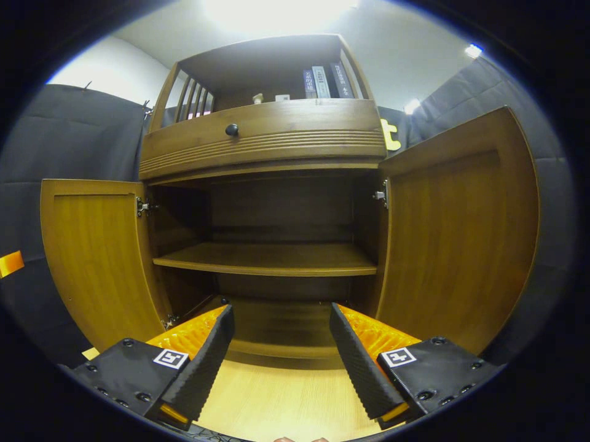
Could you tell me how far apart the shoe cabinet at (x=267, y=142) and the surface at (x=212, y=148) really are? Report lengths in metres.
0.113 m
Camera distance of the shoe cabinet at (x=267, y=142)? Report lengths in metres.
0.330 m
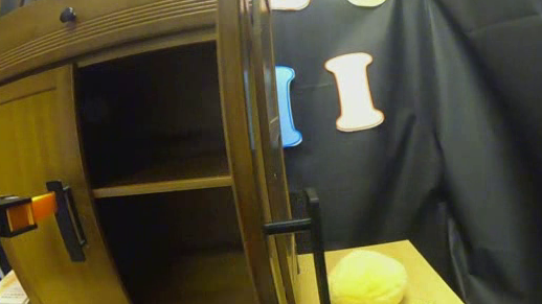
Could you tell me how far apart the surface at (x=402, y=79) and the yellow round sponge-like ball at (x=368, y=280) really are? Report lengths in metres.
0.878 m
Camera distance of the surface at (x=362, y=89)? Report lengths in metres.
1.112 m
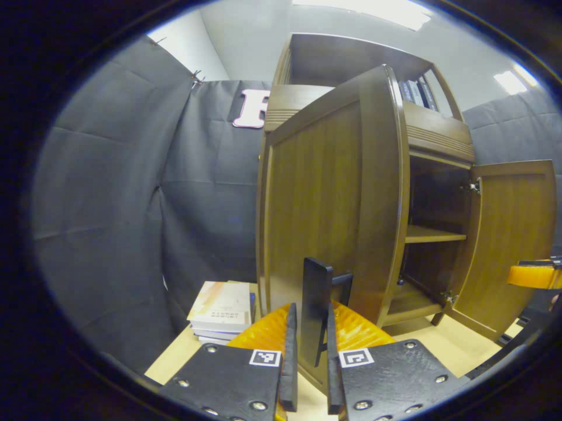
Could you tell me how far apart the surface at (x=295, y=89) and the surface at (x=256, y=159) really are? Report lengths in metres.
0.567 m
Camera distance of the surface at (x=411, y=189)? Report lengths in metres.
0.669 m
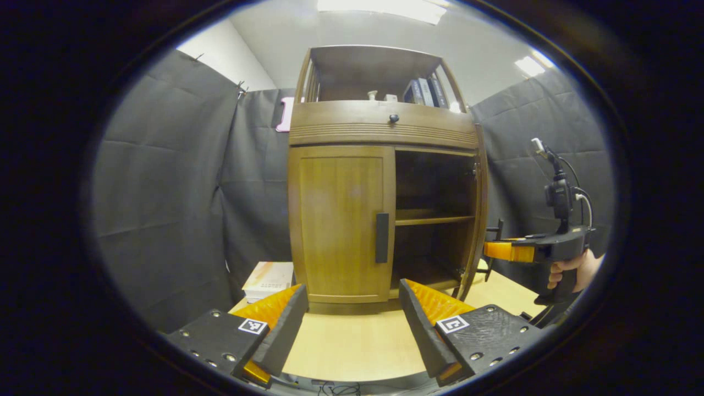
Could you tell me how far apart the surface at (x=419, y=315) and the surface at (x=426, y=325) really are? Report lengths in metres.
0.012 m
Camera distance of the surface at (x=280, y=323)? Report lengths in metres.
0.070 m
